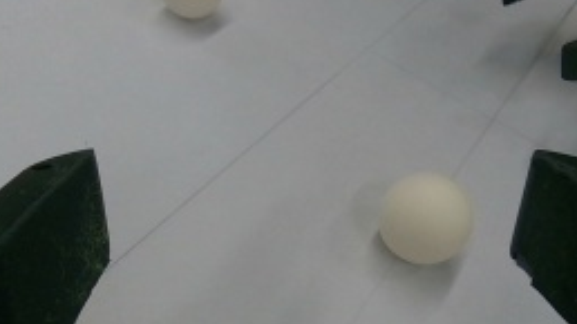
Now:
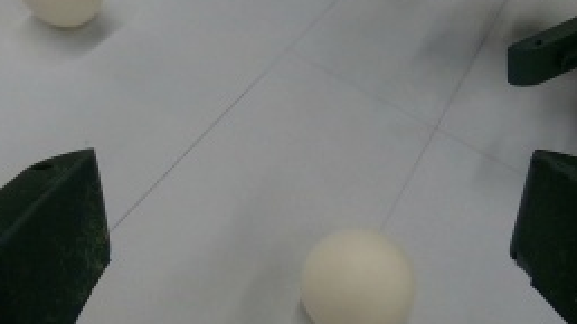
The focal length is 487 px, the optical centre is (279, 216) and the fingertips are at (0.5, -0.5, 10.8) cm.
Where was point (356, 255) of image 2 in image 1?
[427, 195]
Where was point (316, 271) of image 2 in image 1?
[393, 205]
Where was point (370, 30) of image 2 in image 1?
[438, 38]
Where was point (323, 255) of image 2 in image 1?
[399, 193]
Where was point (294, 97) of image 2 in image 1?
[371, 85]
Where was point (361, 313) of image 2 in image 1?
[427, 241]
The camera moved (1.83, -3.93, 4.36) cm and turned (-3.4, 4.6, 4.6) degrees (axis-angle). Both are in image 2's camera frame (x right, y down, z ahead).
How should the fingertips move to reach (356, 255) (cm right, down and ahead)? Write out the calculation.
In image 1: (427, 195)
Lens distortion: small
Without the rotation = (427, 195) rotated by (3.4, -4.6, -4.6) degrees = (383, 157)
Disparity in y = 157 - 255 = -98 px
Pixels from centre = 157 - 216 = -59 px
Depth = (focal length * move down - pixels from centre * move ahead) / disparity = (487 * (-3.93) - (-59) * 4.36) / (-98) = (-1913.91 - (-257.24)) / (-98) = -1656.67 / (-98) = 16.9 cm
Right of the camera = (x - centre x) * depth / focal length = (356 - 279) * 16.9 / 487 = 2.7 cm
Down from the camera = (y - centre y) * depth / focal length = (255 - 216) * 16.9 / 487 = 1.4 cm
From the fingertips = (right, down, depth) - fingertips = (2.7, 1.4, 16.9) - (0.5, -0.5, 10.8) = (2.2, 1.9, 6.1) cm
Between the fingers? no
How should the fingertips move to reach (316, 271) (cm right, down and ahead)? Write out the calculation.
In image 1: (393, 205)
Lens distortion: small
Without the rotation = (393, 205) rotated by (3.4, -4.6, -4.6) degrees = (350, 169)
Disparity in y = 169 - 271 = -102 px
Pixels from centre = 169 - 216 = -47 px
Depth = (focal length * move down - pixels from centre * move ahead) / disparity = (487 * (-3.93) - (-47) * 4.36) / (-102) = (-1913.91 - (-204.92)) / (-102) = -1708.99 / (-102) = 16.8 cm
Right of the camera = (x - centre x) * depth / focal length = (316 - 279) * 16.8 / 487 = 1.3 cm
Down from the camera = (y - centre y) * depth / focal length = (271 - 216) * 16.8 / 487 = 1.9 cm
From the fingertips = (right, down, depth) - fingertips = (1.3, 1.9, 16.8) - (0.5, -0.5, 10.8) = (0.8, 2.4, 6.0) cm
Between the fingers? no
